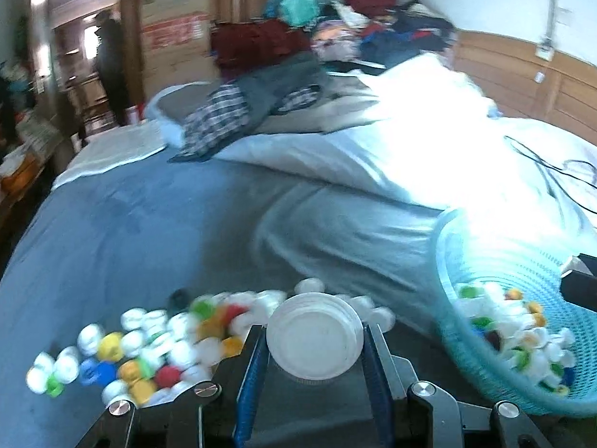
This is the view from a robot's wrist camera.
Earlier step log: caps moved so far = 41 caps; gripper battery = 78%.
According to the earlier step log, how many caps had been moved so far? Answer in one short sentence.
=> The log says 41 caps had been moved so far.
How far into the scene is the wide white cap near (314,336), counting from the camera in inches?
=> ~4.4 inches
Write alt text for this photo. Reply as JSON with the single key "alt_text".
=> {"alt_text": "A gripper holds a round white lid above a bed with a pile of colourful caps and a light blue basket."}
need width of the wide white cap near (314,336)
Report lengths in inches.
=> ~1.5 inches
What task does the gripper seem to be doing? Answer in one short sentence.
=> It seems to be picking up bottle caps from the bed and sorting them into a basket.
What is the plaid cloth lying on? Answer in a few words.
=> On the bed.
